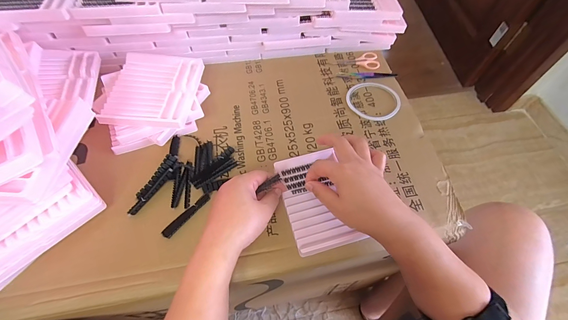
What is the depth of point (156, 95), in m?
0.443
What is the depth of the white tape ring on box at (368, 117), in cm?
49.8
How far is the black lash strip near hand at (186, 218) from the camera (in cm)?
38.9
